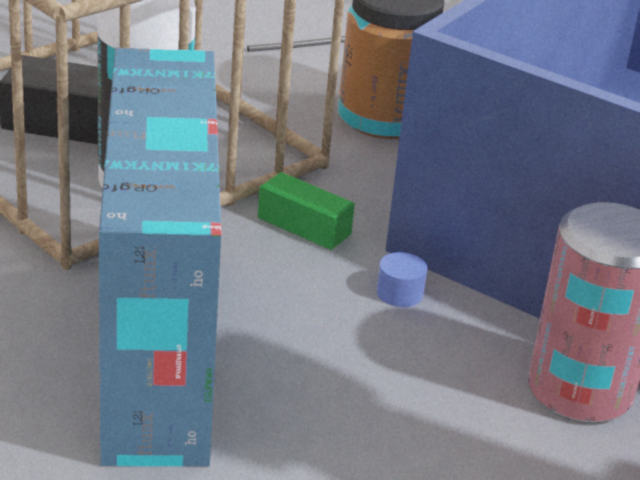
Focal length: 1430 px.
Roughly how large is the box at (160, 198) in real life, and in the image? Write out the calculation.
Physical size ≈ 25.8 cm
Edges: (160, 49), (160, 465)
Apparent size = 465 − 49 = 416 px
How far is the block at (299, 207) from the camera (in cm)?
101.5
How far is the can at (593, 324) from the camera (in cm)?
86.5
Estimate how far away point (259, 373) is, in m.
0.884
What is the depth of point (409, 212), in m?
0.981
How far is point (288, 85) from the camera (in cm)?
102.3
